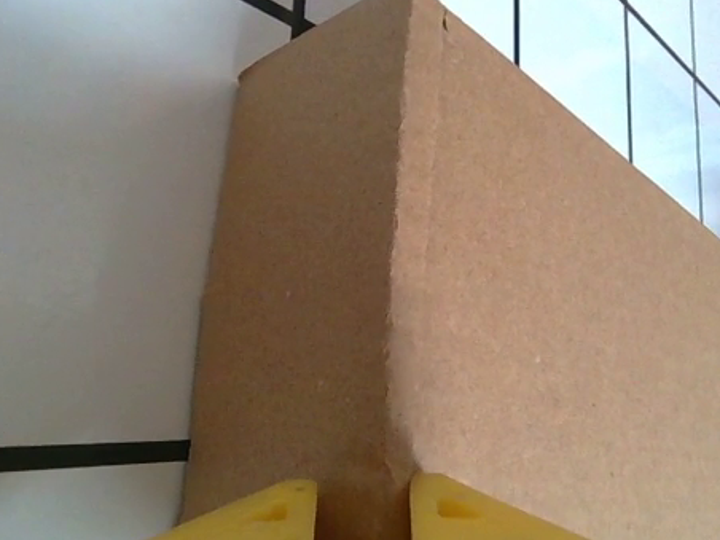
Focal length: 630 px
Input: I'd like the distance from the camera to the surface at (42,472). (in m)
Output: 0.103 meters
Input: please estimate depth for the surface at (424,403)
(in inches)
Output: 3.9 inches
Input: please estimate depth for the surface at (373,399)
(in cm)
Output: 9.2 centimeters
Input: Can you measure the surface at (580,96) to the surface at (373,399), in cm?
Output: 21.4 centimeters
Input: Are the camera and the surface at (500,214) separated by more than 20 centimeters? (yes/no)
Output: no
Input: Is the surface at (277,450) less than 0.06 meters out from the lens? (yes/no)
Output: no
